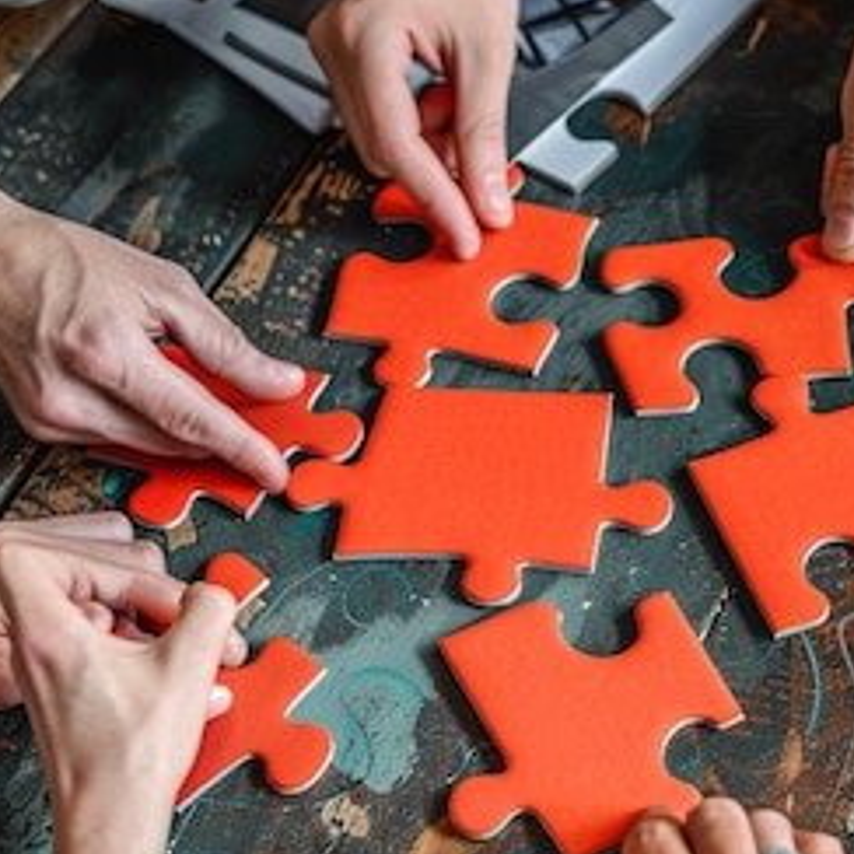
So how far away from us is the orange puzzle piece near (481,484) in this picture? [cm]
88.3 centimeters
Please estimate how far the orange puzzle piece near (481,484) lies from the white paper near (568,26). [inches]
9.6 inches
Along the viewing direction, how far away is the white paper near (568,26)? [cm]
103.4 centimeters
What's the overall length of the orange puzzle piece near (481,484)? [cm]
13.5 centimeters
